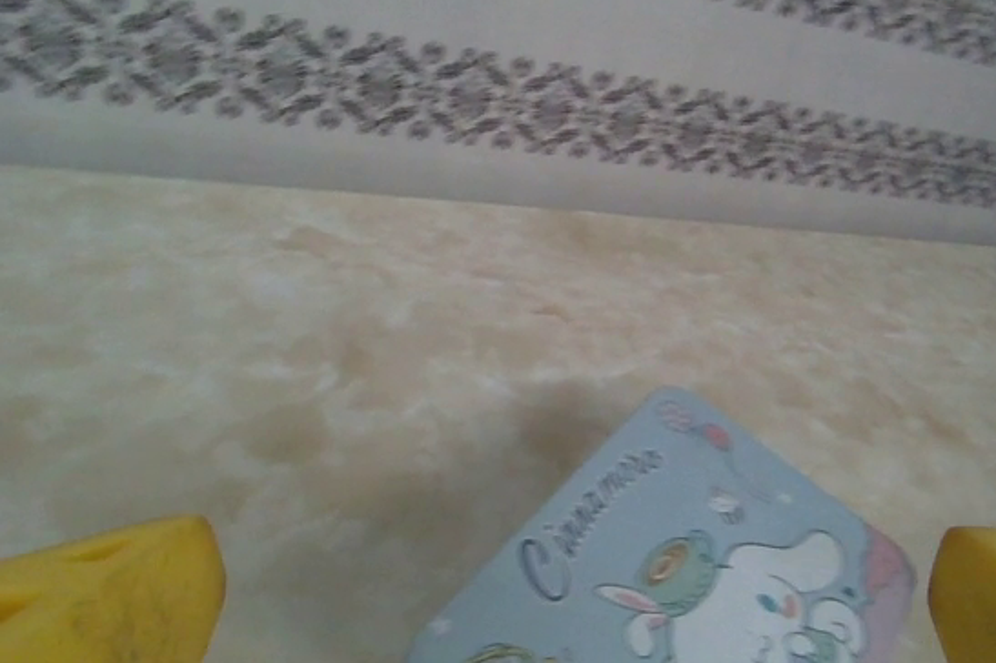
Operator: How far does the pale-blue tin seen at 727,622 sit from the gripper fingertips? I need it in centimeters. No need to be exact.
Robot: Approx. 18cm
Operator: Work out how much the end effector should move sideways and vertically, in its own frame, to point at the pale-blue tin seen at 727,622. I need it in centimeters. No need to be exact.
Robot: Right 5cm, down 14cm
